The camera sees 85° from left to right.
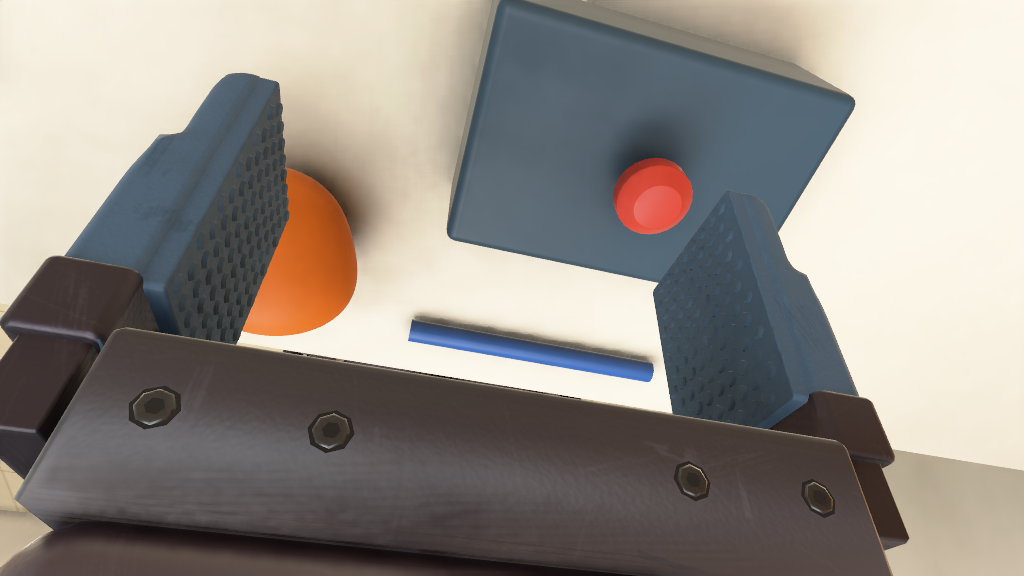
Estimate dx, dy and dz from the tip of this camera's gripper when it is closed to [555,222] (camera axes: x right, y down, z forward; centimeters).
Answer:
(2.0, -0.6, 8.6)

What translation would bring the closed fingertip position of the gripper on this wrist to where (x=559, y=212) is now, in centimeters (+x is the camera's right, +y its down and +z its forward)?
(2.1, -0.9, 8.4)

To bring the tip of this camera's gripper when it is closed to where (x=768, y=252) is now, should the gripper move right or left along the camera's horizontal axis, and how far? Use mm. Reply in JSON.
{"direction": "right", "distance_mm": 55}

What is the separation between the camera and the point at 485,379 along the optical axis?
33.3 centimetres

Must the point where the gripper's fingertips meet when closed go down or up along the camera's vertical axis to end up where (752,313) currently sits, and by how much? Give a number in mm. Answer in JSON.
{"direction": "down", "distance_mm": 24}

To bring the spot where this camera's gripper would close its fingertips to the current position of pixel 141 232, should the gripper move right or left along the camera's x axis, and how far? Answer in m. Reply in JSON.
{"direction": "left", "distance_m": 0.048}

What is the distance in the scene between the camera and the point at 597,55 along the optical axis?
0.181 metres

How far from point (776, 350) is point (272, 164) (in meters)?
0.102

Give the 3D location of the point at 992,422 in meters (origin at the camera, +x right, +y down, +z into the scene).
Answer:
(0.321, 0.090, 0.373)

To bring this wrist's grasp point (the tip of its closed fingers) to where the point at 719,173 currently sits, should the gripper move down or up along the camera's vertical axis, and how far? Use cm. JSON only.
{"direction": "up", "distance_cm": 2.3}

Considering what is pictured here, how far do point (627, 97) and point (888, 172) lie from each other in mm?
158

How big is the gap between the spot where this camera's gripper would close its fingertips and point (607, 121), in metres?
0.083

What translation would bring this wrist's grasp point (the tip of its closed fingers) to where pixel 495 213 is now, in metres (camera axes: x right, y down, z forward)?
(-0.003, -0.009, 0.083)

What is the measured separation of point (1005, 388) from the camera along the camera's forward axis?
1.163 ft

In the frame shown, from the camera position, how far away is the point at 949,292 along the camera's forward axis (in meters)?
0.308

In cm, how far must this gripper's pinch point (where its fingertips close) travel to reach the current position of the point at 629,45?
8.7

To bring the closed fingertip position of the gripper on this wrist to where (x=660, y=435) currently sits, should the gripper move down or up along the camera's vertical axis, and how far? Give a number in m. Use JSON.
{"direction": "down", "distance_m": 0.038}

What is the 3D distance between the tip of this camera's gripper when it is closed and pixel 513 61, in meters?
0.075

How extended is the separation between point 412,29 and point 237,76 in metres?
0.133

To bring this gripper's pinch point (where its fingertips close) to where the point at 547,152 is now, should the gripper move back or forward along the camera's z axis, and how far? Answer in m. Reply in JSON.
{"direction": "forward", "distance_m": 0.070}
